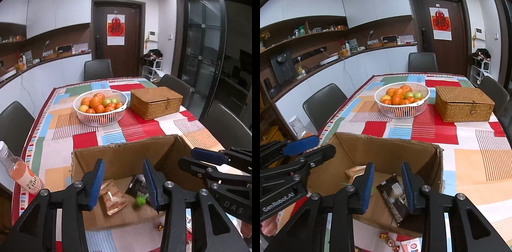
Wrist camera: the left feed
The camera sees the tan packet at (113, 198) at a depth of 9.2 inches.
In this image, the depth of the small green sweet at (140, 201) is roughly 9.7 inches.
Along the optical axis, the fruit basket at (100, 116) is offset behind the cardboard box at (123, 155) by 8.3 inches.
The range from the camera to the wicker box at (156, 105) is 20.4 inches.
